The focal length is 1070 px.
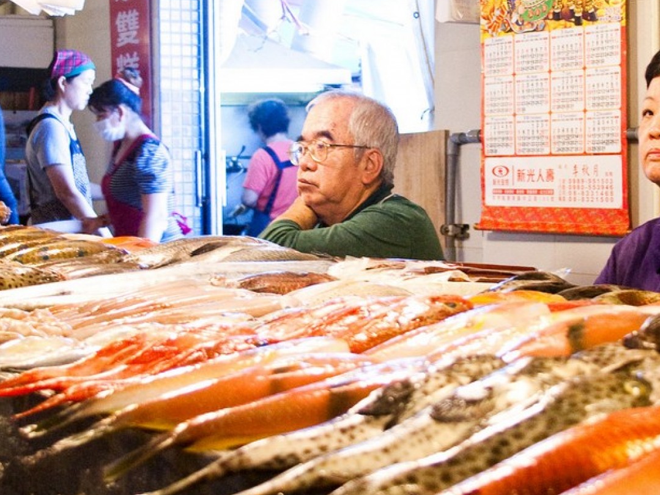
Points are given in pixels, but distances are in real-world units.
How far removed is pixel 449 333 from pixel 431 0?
15.6 feet

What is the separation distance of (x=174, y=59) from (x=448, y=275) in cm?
595

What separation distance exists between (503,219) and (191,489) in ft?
13.9

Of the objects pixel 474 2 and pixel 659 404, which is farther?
pixel 474 2

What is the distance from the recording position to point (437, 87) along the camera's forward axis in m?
5.69

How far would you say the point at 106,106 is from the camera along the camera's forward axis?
25.5ft

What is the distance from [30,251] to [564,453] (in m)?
2.52

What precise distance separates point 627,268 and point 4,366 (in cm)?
201

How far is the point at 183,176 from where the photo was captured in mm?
7948

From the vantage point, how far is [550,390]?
41.0 inches

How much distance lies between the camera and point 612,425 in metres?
0.92

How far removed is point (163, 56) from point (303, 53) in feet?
3.58

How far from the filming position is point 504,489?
85 centimetres

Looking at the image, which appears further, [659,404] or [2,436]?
[2,436]

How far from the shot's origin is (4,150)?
887 cm

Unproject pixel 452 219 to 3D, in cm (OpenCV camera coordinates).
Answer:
(64, -14, 558)

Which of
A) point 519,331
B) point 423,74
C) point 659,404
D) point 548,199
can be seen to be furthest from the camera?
point 423,74

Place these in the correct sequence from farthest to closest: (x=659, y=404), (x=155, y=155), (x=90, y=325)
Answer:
(x=155, y=155) > (x=90, y=325) > (x=659, y=404)

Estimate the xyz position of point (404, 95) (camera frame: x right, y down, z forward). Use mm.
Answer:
(453, -922, 6495)

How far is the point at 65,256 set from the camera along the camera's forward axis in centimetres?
310

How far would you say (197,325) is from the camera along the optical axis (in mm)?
1783

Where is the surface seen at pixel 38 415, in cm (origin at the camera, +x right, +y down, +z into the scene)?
(-38, 22, 140)

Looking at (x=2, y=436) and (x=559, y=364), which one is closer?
(x=559, y=364)
